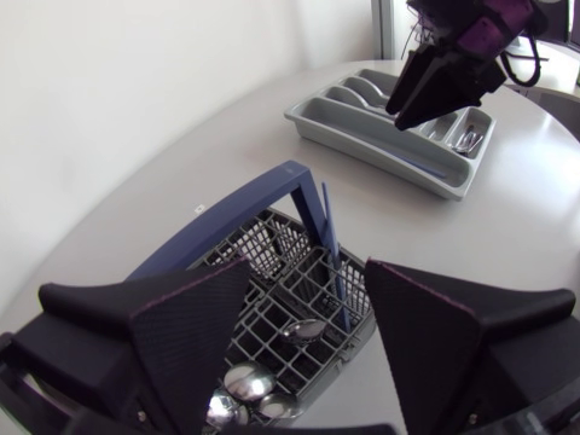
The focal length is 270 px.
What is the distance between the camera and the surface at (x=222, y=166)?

52.8 centimetres

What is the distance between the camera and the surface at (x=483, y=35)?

15.5 centimetres

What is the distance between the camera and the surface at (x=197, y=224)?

13.2 centimetres

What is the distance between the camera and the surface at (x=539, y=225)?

29.7 centimetres

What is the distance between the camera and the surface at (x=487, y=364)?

3.7 centimetres

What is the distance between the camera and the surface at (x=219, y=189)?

48.6 centimetres

